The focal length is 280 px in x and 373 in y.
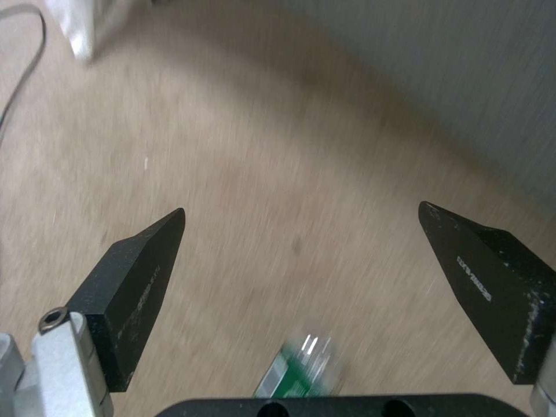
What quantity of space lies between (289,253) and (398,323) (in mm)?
149

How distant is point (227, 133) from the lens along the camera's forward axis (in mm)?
497

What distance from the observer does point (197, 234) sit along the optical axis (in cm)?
43.3

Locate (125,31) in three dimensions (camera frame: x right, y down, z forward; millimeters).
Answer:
(-404, -349, 740)

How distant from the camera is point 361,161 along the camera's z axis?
408mm

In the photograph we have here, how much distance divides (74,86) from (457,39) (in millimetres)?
810

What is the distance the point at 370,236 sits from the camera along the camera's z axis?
36.5 centimetres

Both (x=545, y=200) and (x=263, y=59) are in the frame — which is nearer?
(x=545, y=200)

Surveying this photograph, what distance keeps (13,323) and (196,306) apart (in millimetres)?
327

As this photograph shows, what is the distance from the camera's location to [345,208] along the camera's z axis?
1.272ft

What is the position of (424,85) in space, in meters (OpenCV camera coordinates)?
(0.197, -0.123, 0.375)

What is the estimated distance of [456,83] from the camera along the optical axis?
1.076 ft

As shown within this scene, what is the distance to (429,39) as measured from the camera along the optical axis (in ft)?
1.081

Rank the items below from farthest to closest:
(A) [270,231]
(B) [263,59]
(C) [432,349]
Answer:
(B) [263,59] → (A) [270,231] → (C) [432,349]

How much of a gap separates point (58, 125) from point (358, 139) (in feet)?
2.202

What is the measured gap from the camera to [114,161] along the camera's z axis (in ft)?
1.794

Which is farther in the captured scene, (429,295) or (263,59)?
(263,59)
